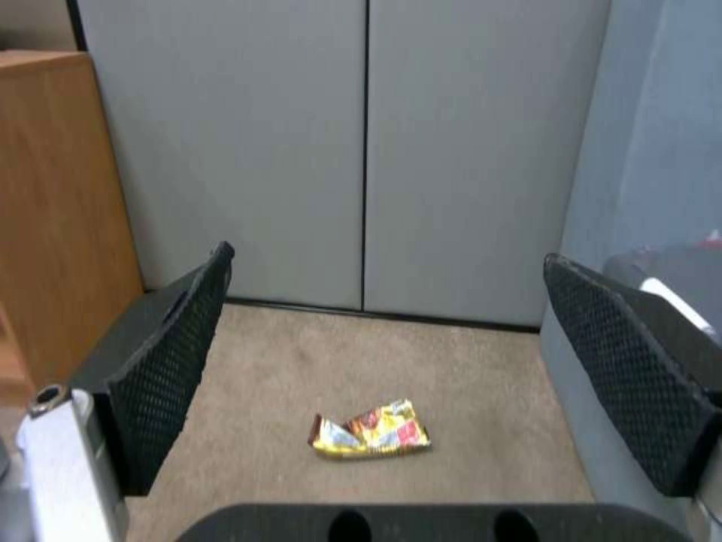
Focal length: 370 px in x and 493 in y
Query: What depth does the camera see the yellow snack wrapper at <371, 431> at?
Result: 24.2in
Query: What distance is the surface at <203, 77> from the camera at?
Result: 28.3in
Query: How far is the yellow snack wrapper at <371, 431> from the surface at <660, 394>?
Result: 22.4in
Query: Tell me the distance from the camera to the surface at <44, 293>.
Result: 25.5in
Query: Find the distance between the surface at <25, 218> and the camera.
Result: 23.8in
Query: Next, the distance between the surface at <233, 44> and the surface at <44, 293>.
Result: 19.0in
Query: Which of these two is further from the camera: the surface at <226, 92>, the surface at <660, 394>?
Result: The surface at <226, 92>
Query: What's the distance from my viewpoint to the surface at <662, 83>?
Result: 19.0in
